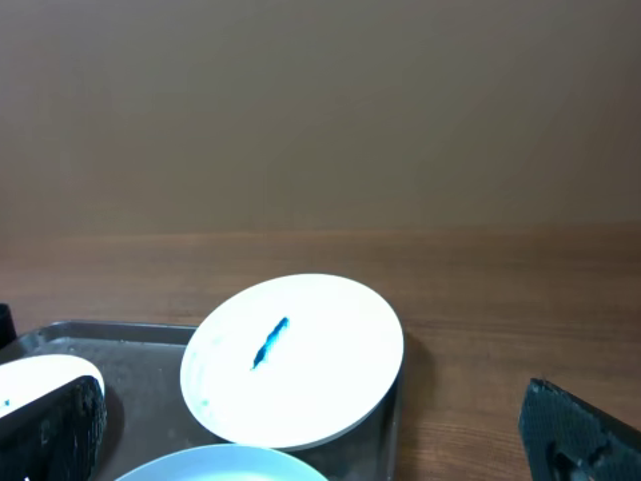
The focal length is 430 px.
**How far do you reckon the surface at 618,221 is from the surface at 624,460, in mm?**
598

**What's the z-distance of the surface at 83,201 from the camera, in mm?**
722

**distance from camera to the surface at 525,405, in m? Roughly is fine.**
0.10

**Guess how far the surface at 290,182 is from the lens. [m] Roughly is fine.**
0.63

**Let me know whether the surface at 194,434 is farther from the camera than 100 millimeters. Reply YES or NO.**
YES

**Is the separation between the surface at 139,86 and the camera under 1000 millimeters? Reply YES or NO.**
YES

